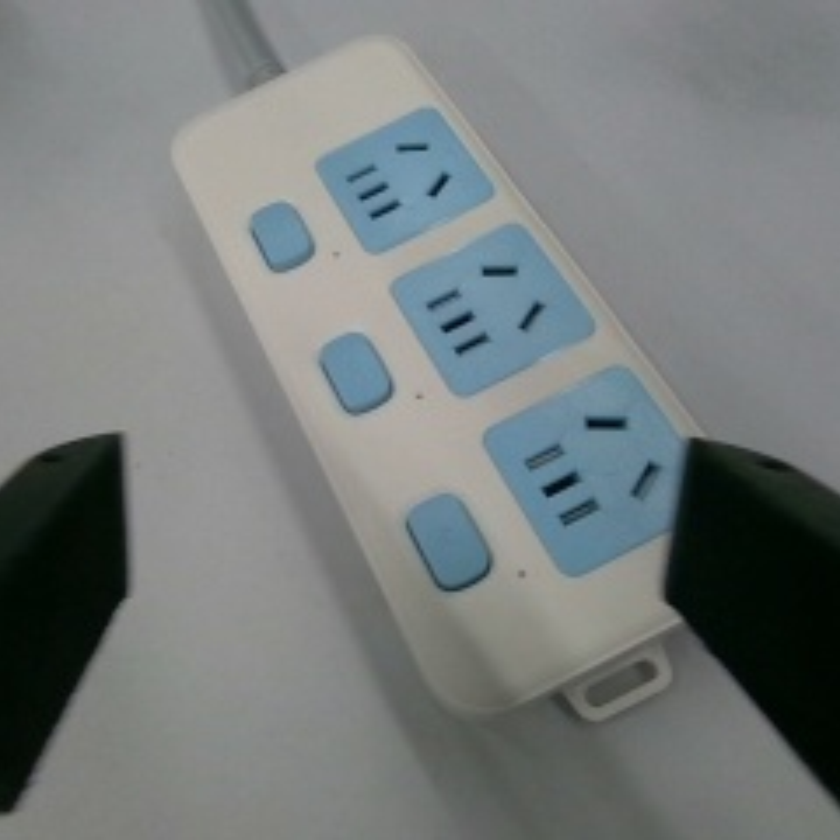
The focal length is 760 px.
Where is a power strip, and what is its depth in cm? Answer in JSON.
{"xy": [498, 425], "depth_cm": 15.5}
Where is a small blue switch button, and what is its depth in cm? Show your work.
Pixel: (442, 526)
Opposite edges: (426, 501), (472, 583)
Size in the image = sqrt((472 - 426)^2 + (583 - 501)^2) = 94 px
Real size: about 1.8 cm
Distance = focal length * real size / size in the image = 760 * 1.8 / 94 = 14.6 cm
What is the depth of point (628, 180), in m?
0.207
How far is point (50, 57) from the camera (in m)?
0.268
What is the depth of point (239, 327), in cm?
21.0
